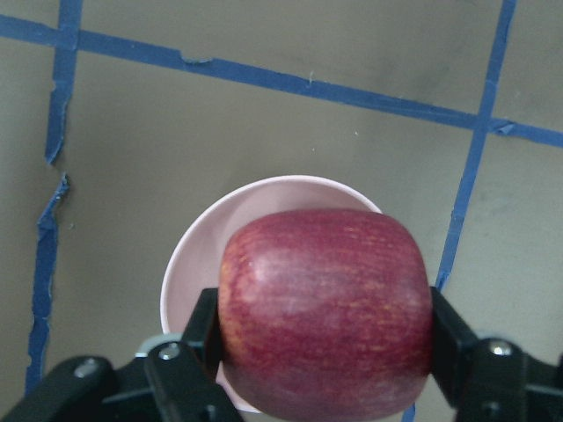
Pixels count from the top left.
<question>The point at (280, 384) vs the point at (220, 191), which is nearer the lens? Answer in a sentence.</question>
<answer>Looking at the point at (280, 384) and the point at (220, 191), what sits nearer the lens is the point at (280, 384).</answer>
<question>depth from camera for the point at (80, 156)
Answer in a sentence.</question>
<answer>Looking through the camera, the point at (80, 156) is about 21.4 cm away.</answer>
<question>Next: the point at (329, 301) or the point at (339, 193), which is closer to the camera? Answer in a sentence.</question>
<answer>Of the point at (329, 301) and the point at (339, 193), the lower depth value goes to the point at (329, 301).</answer>
<question>is the point at (456, 196) closer than 60 cm to the camera
Yes or no?</question>
<answer>Yes</answer>
<question>Distance from the point at (339, 193) to the point at (280, 384)? Answer in a sentence.</question>
<answer>Measured in 3D, the distance from the point at (280, 384) to the point at (339, 193) is 9.4 cm.</answer>
<question>Give me the range from the camera to the point at (484, 238). Answer in a sentence.</question>
<answer>The depth of the point at (484, 238) is 28.2 cm.</answer>
